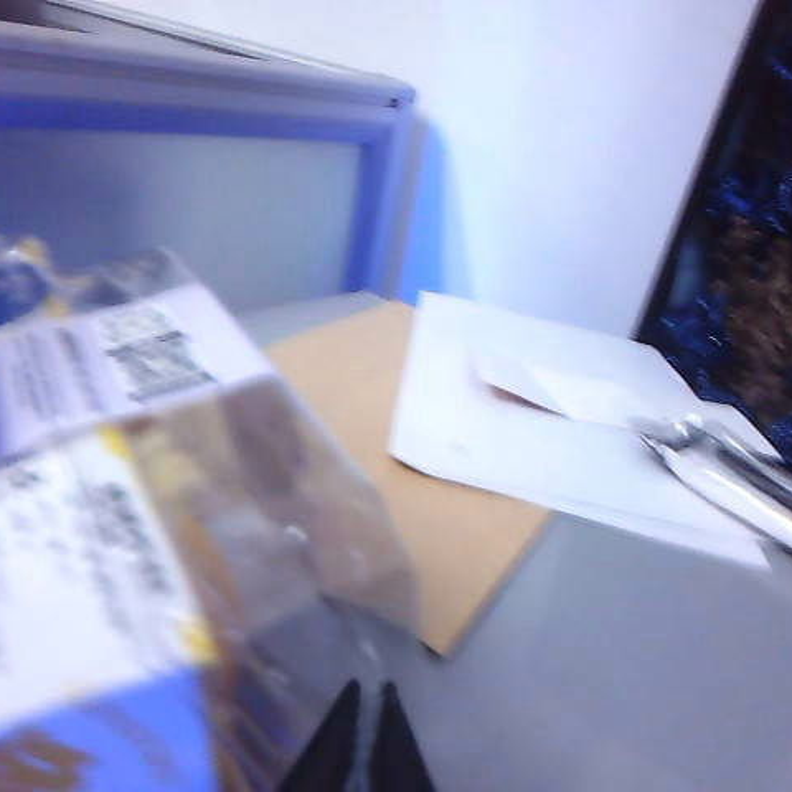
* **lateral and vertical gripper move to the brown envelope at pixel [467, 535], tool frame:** Right: 1.6 cm, down: 8.0 cm
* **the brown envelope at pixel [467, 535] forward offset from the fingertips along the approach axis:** 11.7 cm
